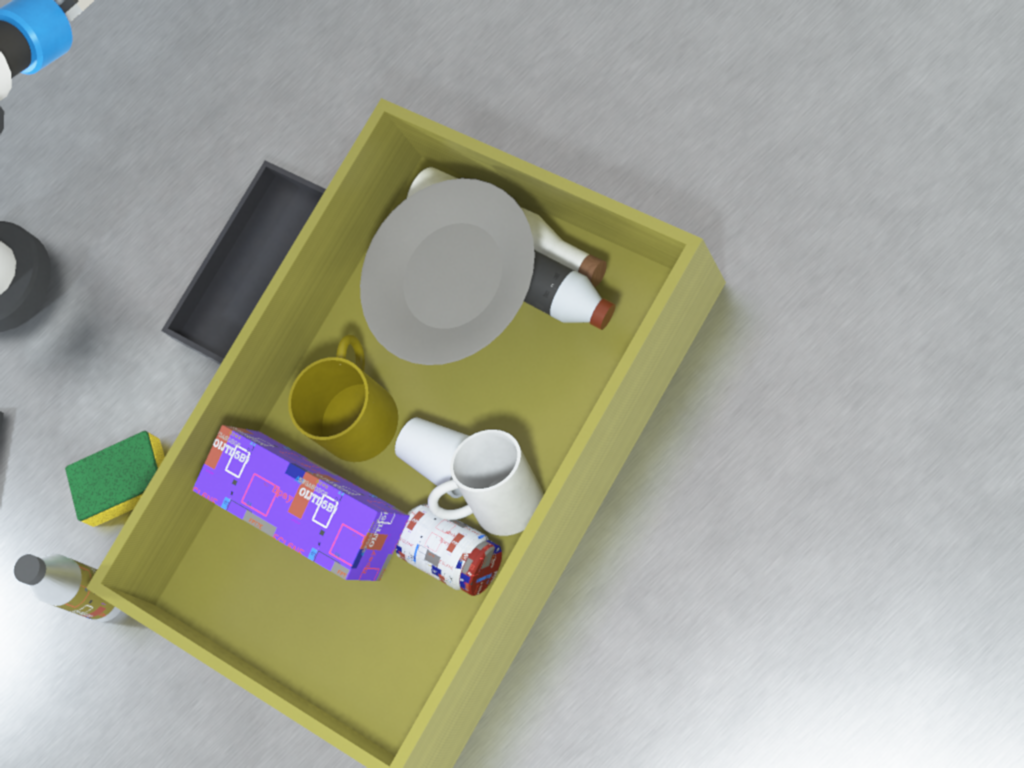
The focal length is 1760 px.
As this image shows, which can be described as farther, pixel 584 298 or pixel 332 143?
pixel 332 143

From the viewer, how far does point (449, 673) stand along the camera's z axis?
65.49 inches

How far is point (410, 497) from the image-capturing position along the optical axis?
6.104 feet

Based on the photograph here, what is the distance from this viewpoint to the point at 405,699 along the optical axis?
1793mm

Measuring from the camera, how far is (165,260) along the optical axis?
205.1cm

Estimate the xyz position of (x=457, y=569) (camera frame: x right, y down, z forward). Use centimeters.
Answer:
(-5.4, 18.5, 175.8)

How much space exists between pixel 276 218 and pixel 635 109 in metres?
0.430

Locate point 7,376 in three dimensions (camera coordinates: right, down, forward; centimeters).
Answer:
(-59.2, -0.9, 206.8)

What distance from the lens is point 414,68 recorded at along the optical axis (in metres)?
2.029

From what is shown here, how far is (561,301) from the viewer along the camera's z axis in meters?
1.790

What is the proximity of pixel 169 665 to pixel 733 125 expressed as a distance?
835mm

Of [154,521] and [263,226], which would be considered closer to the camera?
[154,521]

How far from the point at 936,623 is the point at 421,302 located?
607 millimetres

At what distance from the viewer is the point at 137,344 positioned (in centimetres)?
202.7

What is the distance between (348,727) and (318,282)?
477 millimetres

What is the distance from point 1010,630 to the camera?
1.638 metres

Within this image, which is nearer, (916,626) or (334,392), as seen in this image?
(916,626)
